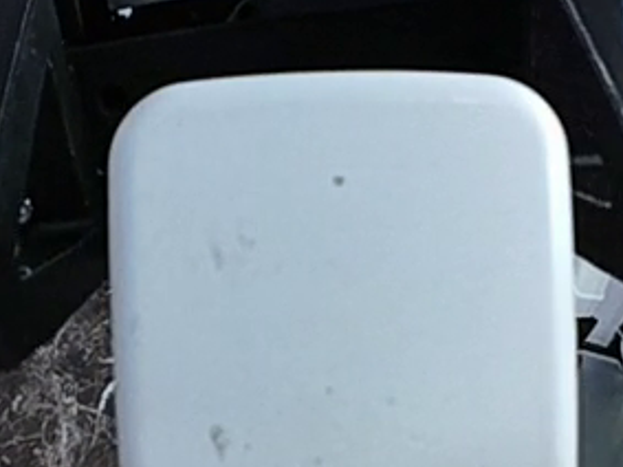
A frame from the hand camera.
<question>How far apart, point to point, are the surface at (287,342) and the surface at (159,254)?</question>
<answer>0.017 metres</answer>
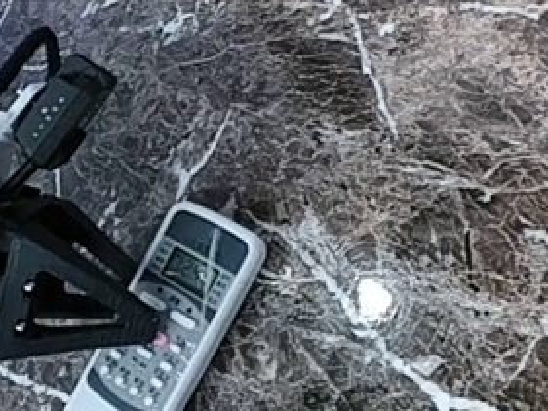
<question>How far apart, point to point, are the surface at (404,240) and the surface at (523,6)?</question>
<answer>0.123 metres</answer>
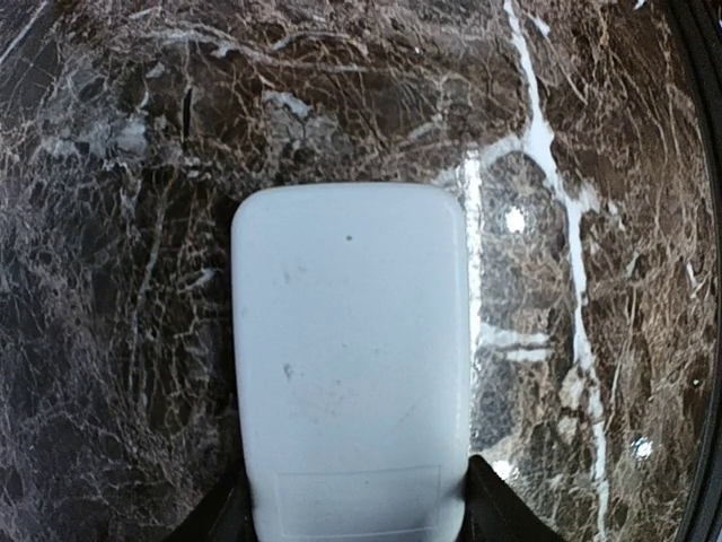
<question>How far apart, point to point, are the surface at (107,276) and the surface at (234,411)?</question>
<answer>0.054 metres</answer>
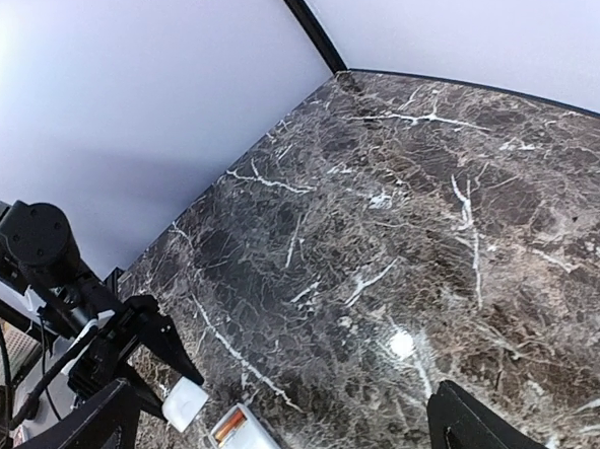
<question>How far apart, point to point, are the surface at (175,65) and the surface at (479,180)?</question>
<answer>0.606 metres</answer>
